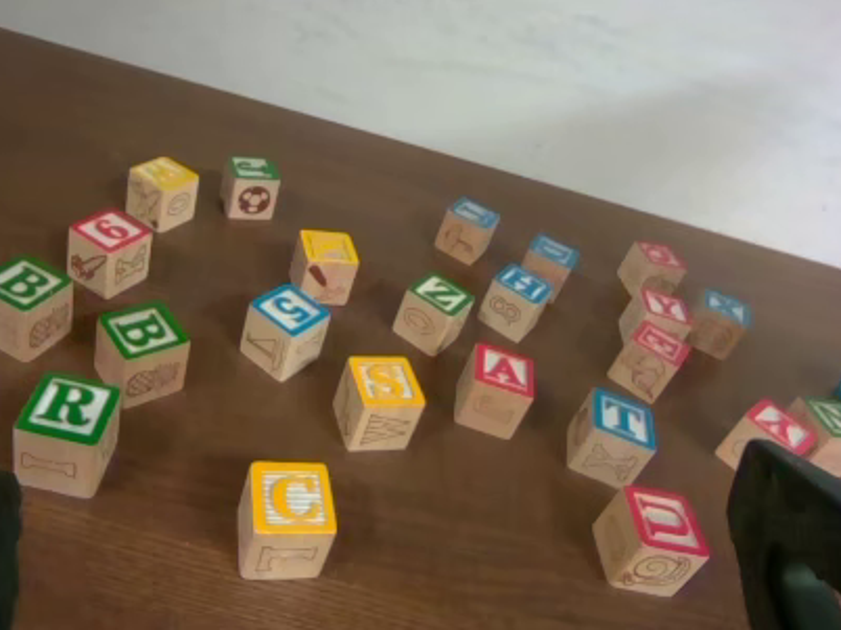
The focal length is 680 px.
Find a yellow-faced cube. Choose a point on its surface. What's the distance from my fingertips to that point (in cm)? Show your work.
Where the fingertips would meet: at (347, 495), depth ≈ 9.5 cm
Yellow-faced cube: at (285, 507), depth ≈ 24.0 cm
Ahead = object depth - fingertip depth = 24.0 - 9.5 = 14.5 cm
Right of the fingertips ≈ -2.3 cm
Down from the fingertips ≈ 5.6 cm
Straight-line distance = √(ahead² + right² + down²) = √(14.5² + (-2.3)² + 5.6²) = 15.7 cm
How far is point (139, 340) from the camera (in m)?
0.29
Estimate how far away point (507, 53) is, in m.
0.56
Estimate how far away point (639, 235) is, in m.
0.58
